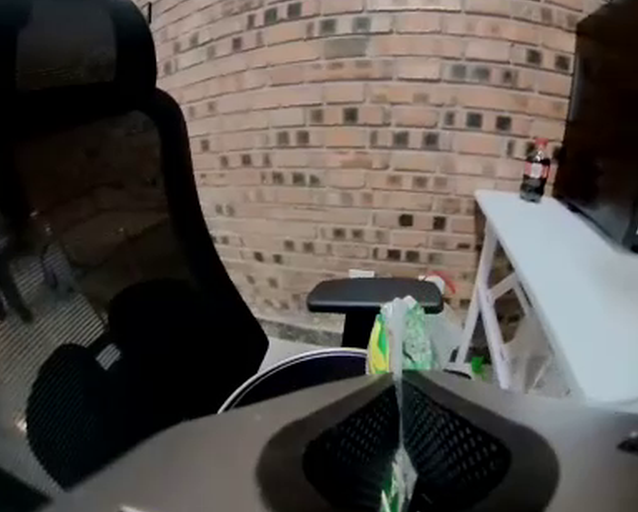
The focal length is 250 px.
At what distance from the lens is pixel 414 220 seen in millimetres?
681

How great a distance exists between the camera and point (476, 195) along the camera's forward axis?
1.769 ft

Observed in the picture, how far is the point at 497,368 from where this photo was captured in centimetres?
36.2

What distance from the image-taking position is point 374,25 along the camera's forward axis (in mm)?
469

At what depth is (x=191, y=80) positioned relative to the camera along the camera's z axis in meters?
0.721

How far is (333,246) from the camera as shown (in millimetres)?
829

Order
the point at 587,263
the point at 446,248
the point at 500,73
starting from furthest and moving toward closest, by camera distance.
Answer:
the point at 446,248
the point at 500,73
the point at 587,263

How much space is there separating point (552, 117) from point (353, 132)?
0.531 metres

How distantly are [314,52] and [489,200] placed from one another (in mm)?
589

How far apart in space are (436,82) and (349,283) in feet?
1.712

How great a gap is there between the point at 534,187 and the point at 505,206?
0.102 m

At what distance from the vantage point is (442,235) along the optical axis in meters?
0.670

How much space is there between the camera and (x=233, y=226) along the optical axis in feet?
3.099

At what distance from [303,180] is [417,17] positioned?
53.8 cm

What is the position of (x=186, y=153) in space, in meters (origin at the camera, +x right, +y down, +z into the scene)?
(-0.202, -0.146, 0.357)

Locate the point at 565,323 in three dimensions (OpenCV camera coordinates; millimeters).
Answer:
(241, 74, 168)

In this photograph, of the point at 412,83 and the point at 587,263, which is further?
the point at 412,83

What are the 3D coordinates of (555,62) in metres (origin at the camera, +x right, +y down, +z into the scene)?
(0.527, -0.480, 0.322)

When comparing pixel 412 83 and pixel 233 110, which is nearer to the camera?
pixel 412 83

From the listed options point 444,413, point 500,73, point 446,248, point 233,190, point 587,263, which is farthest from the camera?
point 233,190

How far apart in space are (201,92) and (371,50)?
21.66 inches

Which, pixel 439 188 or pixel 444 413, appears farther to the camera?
pixel 439 188

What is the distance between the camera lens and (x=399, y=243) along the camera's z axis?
0.736 meters
